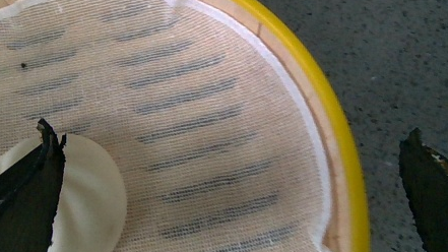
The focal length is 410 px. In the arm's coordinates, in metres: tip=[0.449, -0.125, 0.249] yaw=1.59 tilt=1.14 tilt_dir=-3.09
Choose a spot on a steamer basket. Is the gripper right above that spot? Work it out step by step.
Steamer basket: at (141, 54)
Going straight down, the gripper lands at: (225, 227)
Gap right in the image: about -0.038 m
Gap up in the image: about 0.083 m
Image right, in the arm's axes = (cos(yaw), sin(yaw)) = (cos(1.59), sin(1.59)) = (-0.019, 1.000)
Image up, in the arm's axes = (-sin(yaw), cos(yaw)) = (-1.000, -0.019)
Move = gap right * image right + gap up * image up = -0.038 * (-0.019, 1.000) + 0.083 * (-1.000, -0.019) = (-0.082, -0.040) m
Target = tip + move = (0.449, -0.125) + (-0.082, -0.040) = (0.367, -0.165) m
Distance to move = sqrt((-0.082)^2 + (-0.040)^2) = 0.091 m
Lined up (within 0.02 m)? 0.091 >= 0.02, so no
